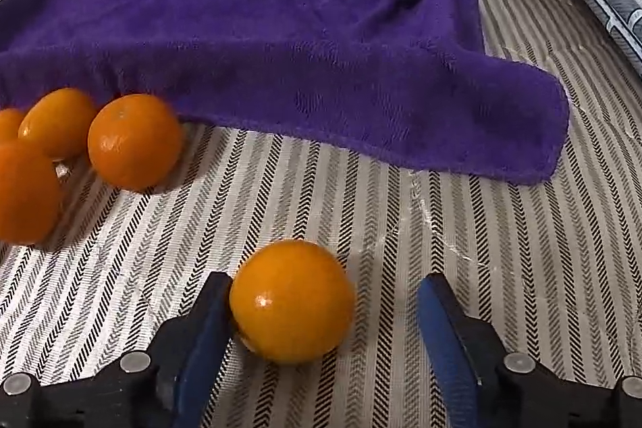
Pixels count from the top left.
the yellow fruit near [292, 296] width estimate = 0.032m
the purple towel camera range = 0.209m
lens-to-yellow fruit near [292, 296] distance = 0.098m
